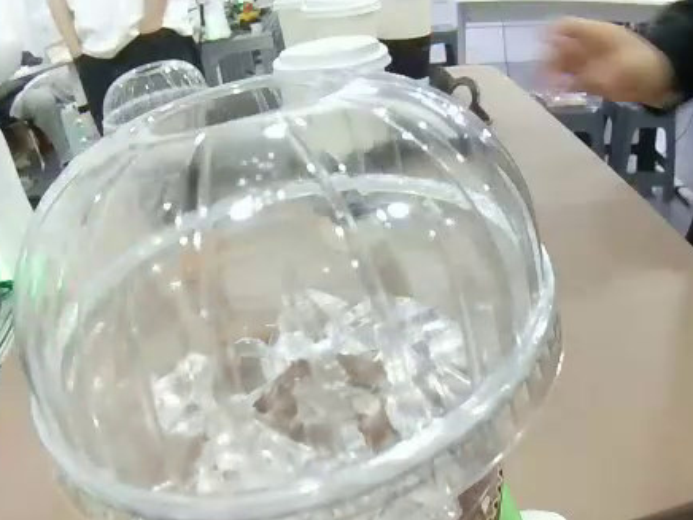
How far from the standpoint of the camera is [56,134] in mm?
3242

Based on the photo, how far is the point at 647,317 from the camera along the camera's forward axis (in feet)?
1.188

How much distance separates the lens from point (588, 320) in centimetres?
37.0

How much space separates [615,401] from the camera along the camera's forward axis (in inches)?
12.08

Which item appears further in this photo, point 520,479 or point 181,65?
point 181,65

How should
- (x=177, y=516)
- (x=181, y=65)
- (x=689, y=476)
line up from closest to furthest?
(x=177, y=516) → (x=689, y=476) → (x=181, y=65)

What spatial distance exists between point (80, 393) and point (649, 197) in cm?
252.8

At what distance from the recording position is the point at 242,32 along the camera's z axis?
2277 millimetres

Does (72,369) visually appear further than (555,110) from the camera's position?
No

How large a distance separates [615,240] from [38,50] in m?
2.423

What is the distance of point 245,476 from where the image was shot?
0.235 ft

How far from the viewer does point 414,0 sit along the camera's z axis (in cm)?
68.5

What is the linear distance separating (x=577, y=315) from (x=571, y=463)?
12.8 cm

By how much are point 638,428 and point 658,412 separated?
0.061 ft

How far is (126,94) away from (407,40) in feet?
1.397

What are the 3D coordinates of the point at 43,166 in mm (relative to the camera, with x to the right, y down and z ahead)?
(-2020, -637, 3446)

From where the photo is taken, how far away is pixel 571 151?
601 millimetres

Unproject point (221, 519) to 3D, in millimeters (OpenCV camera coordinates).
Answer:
(-17, 33, 68)

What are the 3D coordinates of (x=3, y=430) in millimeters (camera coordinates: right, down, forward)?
(-255, 119, 359)

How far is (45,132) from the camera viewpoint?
3.289 meters

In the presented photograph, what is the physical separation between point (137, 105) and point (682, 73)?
18.75 inches

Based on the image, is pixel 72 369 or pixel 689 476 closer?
pixel 72 369

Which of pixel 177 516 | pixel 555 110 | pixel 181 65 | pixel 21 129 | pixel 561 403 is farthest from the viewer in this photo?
pixel 21 129
